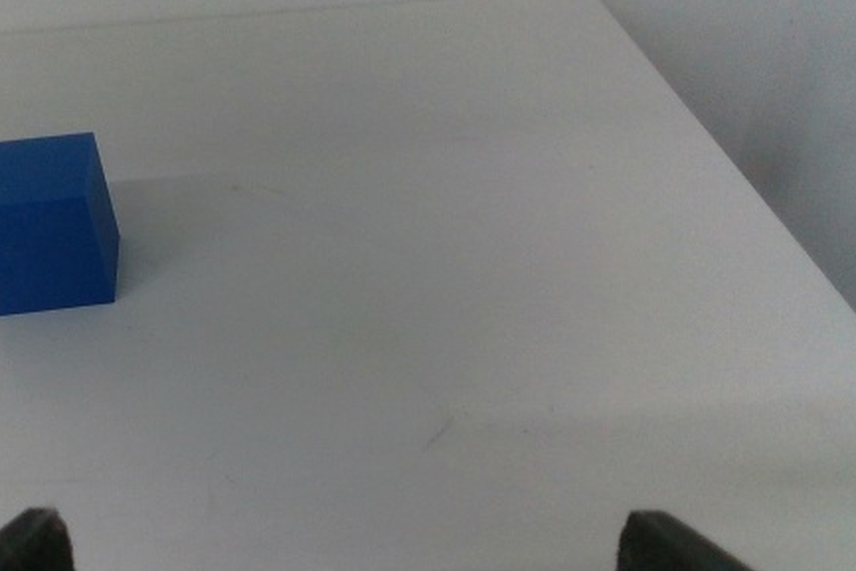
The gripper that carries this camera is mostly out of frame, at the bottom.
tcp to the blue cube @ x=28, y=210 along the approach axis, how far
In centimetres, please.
About 23.1 centimetres, forward only.

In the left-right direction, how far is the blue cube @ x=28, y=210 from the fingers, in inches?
It comes to 4.3 inches left.

